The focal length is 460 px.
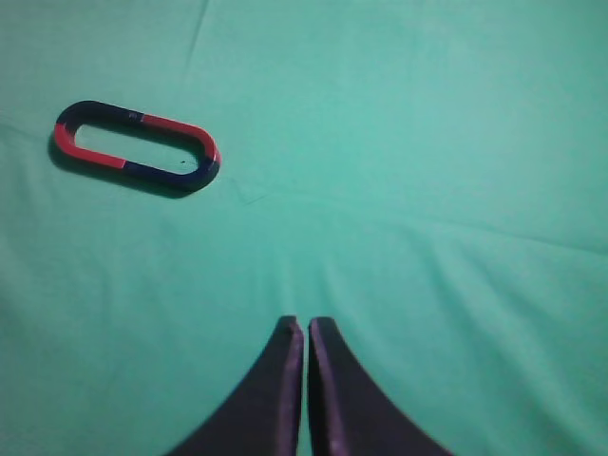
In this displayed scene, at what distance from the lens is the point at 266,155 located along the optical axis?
18.99 inches

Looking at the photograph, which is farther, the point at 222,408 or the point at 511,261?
the point at 511,261

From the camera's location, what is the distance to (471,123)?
1.591 feet

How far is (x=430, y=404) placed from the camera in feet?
1.383

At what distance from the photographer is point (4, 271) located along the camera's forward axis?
451 mm

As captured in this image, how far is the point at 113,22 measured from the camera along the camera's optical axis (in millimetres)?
523

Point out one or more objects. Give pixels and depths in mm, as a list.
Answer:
- magnet (139, 146): 487 mm

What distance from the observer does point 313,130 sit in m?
0.488

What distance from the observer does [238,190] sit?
0.474 m

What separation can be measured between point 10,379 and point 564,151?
22.53 inches

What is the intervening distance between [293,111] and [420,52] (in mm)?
152

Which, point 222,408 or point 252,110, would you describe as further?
point 252,110

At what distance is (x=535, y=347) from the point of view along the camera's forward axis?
1.416 ft

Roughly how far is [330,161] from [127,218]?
0.212 meters

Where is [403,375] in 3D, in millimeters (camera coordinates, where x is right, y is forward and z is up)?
(89, 428, -151)

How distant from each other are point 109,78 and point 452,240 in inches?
15.68

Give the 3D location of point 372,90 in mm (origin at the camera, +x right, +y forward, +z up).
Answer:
(71, 496, 128)
